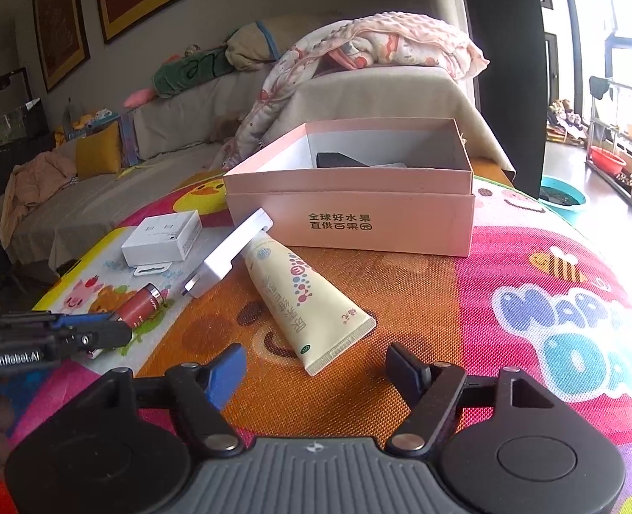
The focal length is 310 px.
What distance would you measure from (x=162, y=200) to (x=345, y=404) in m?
0.43

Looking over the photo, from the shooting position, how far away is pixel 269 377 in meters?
0.16

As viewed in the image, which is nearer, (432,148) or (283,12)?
(432,148)

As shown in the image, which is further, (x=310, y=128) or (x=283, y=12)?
(x=283, y=12)

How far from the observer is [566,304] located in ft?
0.53

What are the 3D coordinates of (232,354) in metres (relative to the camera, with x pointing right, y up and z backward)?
(-0.033, -0.038, -0.117)

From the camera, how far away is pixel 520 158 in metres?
0.86

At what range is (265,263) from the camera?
0.22 metres

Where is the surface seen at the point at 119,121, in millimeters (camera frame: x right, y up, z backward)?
(-992, 701, -1277)

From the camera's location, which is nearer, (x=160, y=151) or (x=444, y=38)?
(x=444, y=38)

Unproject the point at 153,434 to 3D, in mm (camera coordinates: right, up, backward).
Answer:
(-33, -36, -51)

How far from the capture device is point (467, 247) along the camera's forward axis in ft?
0.71

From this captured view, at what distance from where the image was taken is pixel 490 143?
1.307ft

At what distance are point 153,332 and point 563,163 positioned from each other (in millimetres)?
2703

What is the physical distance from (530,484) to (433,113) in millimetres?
473

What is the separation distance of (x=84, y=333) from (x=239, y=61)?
113.9 cm

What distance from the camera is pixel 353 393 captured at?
14.8 cm

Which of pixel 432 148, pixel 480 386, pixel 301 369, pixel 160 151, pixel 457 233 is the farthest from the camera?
pixel 160 151

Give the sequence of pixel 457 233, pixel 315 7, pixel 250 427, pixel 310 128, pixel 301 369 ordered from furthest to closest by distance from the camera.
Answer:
1. pixel 315 7
2. pixel 310 128
3. pixel 457 233
4. pixel 301 369
5. pixel 250 427

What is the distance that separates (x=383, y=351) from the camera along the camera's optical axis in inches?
6.56

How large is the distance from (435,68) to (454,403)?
519mm

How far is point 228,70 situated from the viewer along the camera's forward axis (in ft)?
3.42

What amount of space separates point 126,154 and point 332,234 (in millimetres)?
1551
